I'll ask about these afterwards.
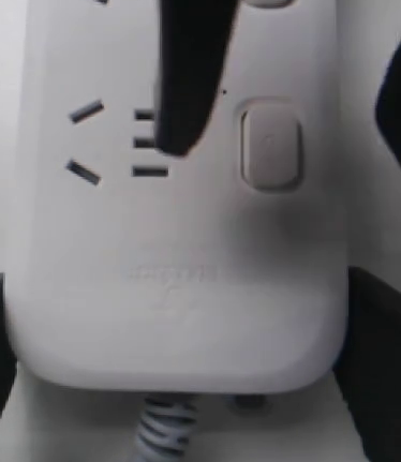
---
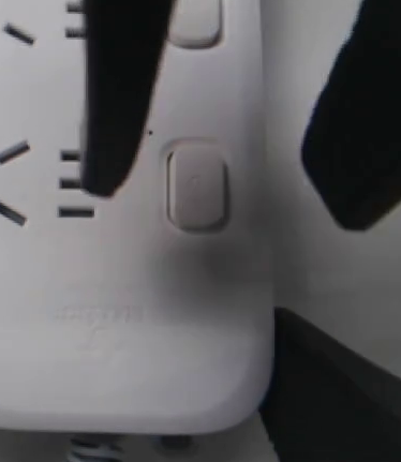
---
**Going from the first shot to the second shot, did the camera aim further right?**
yes

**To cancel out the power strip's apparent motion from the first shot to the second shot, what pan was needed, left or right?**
left

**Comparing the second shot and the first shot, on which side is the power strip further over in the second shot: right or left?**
left

